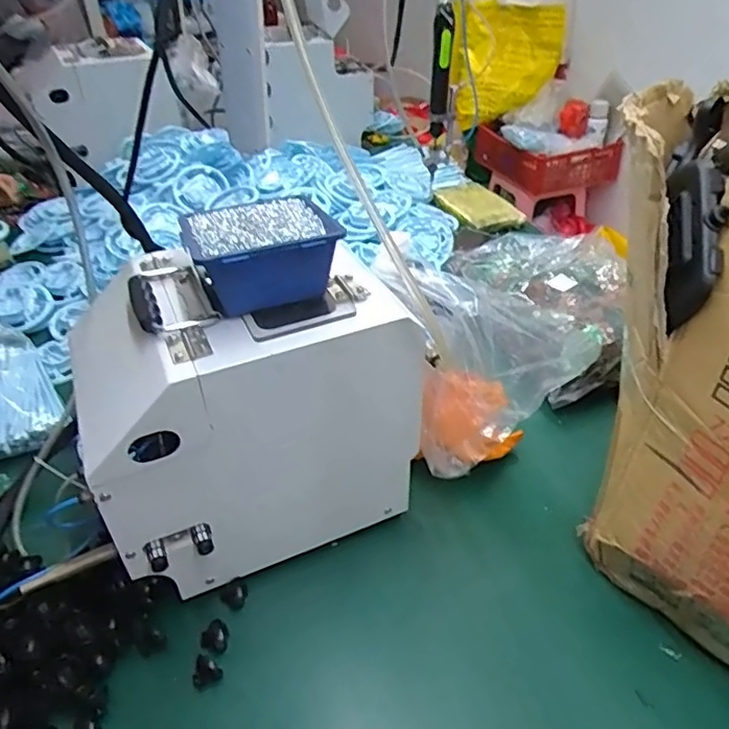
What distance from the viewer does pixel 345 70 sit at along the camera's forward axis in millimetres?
1747

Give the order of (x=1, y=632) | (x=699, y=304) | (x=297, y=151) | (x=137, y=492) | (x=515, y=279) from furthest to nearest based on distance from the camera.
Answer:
(x=297, y=151) > (x=515, y=279) > (x=1, y=632) > (x=137, y=492) > (x=699, y=304)

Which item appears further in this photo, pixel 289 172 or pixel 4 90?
pixel 289 172

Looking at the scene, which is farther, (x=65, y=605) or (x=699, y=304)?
(x=65, y=605)

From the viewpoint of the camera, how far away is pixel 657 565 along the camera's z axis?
0.526 m

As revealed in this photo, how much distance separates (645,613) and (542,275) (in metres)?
0.565

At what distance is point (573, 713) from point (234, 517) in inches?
13.77

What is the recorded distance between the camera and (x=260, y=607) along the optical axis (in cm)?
61.1

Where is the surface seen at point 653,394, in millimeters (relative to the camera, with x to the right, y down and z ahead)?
(241, 25, 499)

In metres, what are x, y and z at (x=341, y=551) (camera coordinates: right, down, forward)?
(-0.026, 0.209, 0.666)

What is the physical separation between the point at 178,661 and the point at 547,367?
0.466 meters

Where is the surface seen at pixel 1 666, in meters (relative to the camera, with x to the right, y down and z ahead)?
(-0.324, 0.270, 0.534)

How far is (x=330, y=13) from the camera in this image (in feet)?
5.593

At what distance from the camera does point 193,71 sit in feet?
4.919

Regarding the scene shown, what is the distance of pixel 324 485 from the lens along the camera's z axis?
0.595 m

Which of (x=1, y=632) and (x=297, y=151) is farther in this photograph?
(x=297, y=151)

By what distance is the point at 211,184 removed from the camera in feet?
4.061

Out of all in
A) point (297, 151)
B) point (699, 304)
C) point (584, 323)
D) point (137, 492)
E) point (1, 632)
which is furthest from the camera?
point (297, 151)

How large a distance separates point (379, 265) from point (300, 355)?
0.534 feet

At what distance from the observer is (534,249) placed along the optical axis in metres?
1.058

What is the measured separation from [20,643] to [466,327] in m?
0.509

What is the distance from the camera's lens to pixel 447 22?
112.0 cm

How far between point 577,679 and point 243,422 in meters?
0.384
